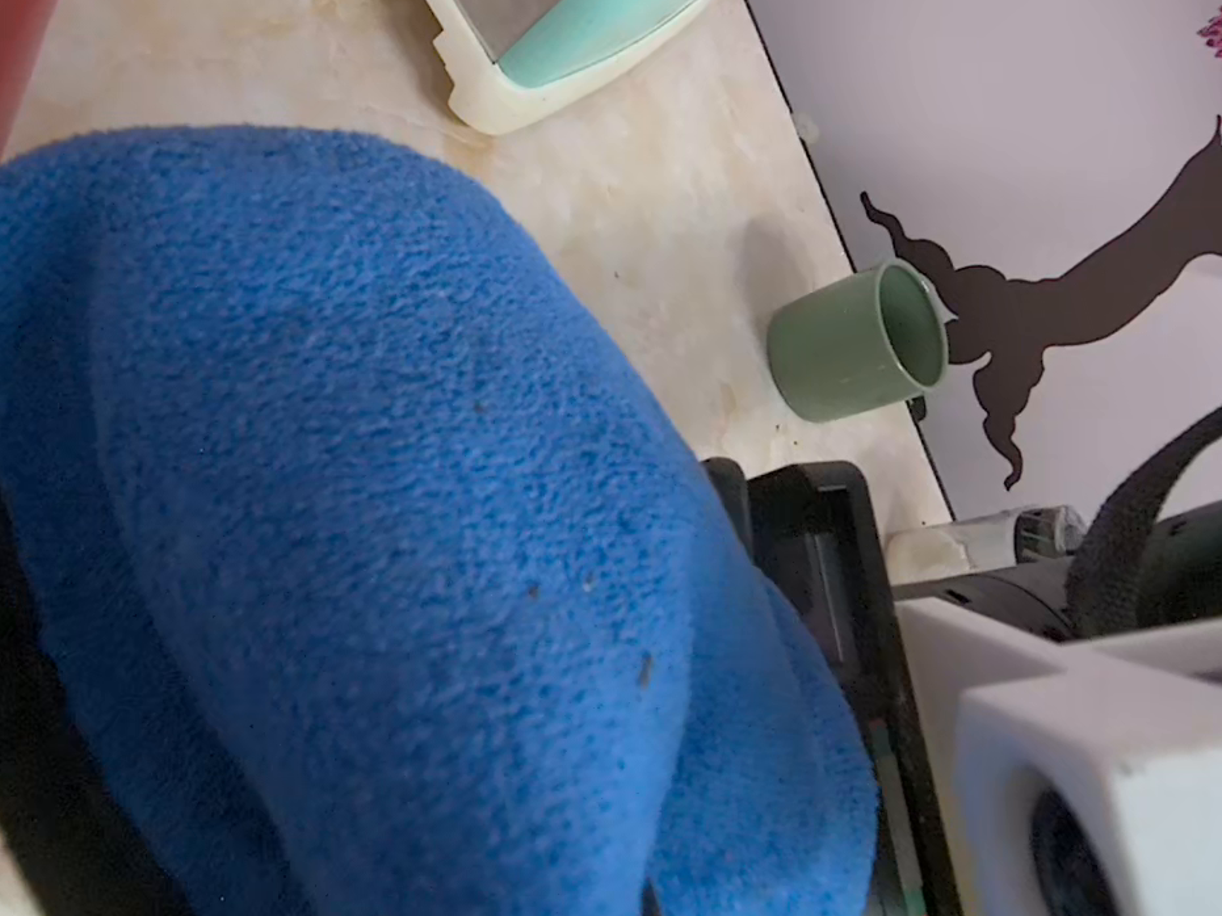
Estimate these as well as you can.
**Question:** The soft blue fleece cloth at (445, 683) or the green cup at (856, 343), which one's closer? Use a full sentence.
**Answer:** Of the two, the green cup at (856, 343) and the soft blue fleece cloth at (445, 683), the one nearest the camera is the soft blue fleece cloth.

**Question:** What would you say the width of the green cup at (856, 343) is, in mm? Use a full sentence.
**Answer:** The green cup at (856, 343) has a width of 75mm.

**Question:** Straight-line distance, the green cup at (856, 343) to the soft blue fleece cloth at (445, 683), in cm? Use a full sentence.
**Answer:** The soft blue fleece cloth at (445, 683) lies at a distance from the green cup at (856, 343) of about 49cm.

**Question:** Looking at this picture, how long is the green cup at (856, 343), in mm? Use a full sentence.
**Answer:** The length of the green cup at (856, 343) is about 109mm.

